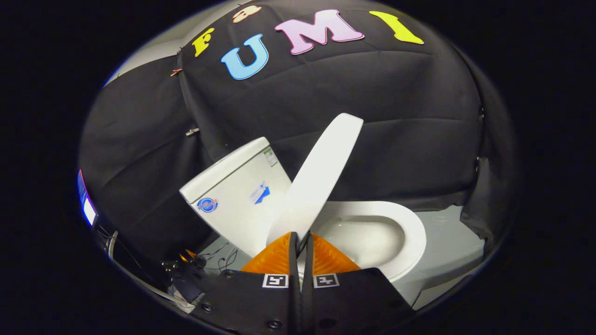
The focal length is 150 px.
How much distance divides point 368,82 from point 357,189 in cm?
65.0

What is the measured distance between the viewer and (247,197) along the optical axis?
17.28 inches

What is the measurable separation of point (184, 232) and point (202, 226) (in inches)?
6.54

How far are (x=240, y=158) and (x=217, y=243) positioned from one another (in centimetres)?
119.6

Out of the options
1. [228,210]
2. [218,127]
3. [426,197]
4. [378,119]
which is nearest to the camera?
[228,210]

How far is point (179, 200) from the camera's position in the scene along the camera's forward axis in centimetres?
80.0

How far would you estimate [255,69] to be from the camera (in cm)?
63.0

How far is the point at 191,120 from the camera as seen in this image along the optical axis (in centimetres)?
90.1

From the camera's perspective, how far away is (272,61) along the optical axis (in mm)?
575

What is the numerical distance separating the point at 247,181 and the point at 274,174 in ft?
0.398

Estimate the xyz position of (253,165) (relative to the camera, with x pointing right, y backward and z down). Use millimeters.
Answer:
(-155, -474, -29)

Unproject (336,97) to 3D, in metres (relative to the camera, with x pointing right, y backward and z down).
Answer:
(0.157, -0.593, -0.388)

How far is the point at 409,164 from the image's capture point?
0.620 m

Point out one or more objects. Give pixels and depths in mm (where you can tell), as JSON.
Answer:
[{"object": "toilet lid", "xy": [321, 172]}, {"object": "tank", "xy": [237, 195], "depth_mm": 412}, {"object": "black cloth wall", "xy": [396, 116], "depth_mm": 530}, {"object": "open bowl", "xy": [372, 237]}]

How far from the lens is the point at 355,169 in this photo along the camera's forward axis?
2.510 feet

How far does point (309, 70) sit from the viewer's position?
1.813ft

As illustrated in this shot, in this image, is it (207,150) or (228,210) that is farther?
(207,150)

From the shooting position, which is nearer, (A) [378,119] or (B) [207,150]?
(A) [378,119]
